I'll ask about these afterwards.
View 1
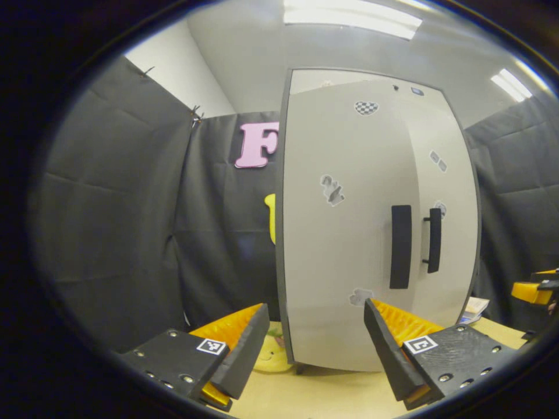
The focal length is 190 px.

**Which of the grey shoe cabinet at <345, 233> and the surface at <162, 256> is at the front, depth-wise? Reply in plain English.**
For the grey shoe cabinet at <345, 233> versus the surface at <162, 256>, closer to the camera is the grey shoe cabinet at <345, 233>.

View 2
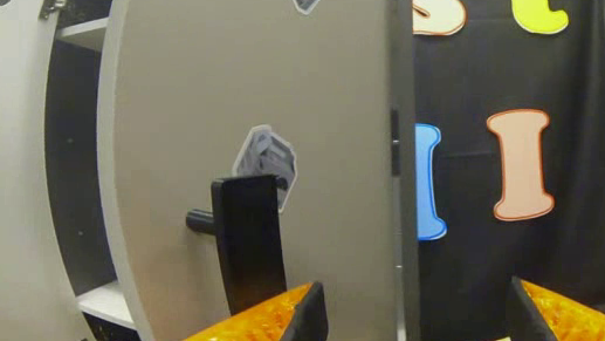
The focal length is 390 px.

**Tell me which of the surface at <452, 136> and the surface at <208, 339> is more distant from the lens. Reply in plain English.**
Of the pair the surface at <452, 136> and the surface at <208, 339>, the one farther out is the surface at <452, 136>.

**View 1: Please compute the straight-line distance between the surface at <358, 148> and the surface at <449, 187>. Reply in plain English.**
The real-world distance between the surface at <358, 148> and the surface at <449, 187> is approximately 28.6 cm.

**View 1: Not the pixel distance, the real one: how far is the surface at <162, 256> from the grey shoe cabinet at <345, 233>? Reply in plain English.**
The surface at <162, 256> and the grey shoe cabinet at <345, 233> sit about 87.9 cm from each other.

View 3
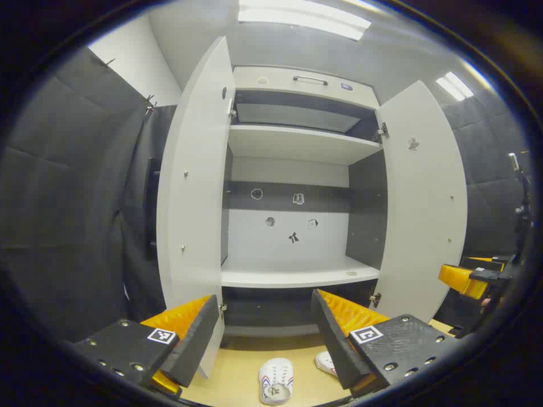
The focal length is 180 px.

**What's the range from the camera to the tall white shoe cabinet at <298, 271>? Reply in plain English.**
In camera coordinates, the tall white shoe cabinet at <298, 271> has a depth of 49.0 cm.

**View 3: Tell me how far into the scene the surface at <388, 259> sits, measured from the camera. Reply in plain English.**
The range from the camera to the surface at <388, 259> is 40.7 cm.

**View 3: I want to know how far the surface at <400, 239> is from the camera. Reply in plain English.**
Along the camera's viewing axis, the surface at <400, 239> is 37.6 cm out.

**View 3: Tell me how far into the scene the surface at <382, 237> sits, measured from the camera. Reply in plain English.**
The estimated depth of the surface at <382, 237> from the camera is 45.5 cm.

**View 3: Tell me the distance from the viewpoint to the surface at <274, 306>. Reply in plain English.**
Looking through the camera, the surface at <274, 306> is about 55.6 cm away.

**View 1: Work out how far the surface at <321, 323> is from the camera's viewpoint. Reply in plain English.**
Relative to the camera, the surface at <321, 323> sits at a depth of 32.2 cm.

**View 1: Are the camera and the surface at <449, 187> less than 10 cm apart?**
no

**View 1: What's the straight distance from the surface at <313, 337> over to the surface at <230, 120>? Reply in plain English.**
The vector from the surface at <313, 337> to the surface at <230, 120> has a length of 129.5 cm.

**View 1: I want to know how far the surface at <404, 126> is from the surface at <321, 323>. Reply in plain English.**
The vector from the surface at <404, 126> to the surface at <321, 323> has a length of 49.2 cm.

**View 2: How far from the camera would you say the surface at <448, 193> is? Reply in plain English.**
The photo places the surface at <448, 193> at a depth of 74.4 cm.

